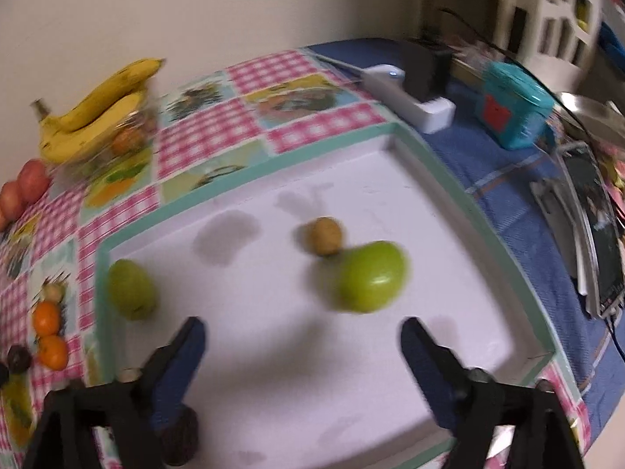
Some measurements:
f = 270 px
Planning a pinch grasp on the small brown fruit near x=325, y=235: how wide is it?
About 2.4 cm across.
Work out whether the tray near x=310, y=406 or the small brown fruit near x=325, y=235 is the more distant one.
That's the small brown fruit.
Where along the depth axis is the green fruit near x=374, y=271, counting from the camera?
Estimated at 14.7 cm.
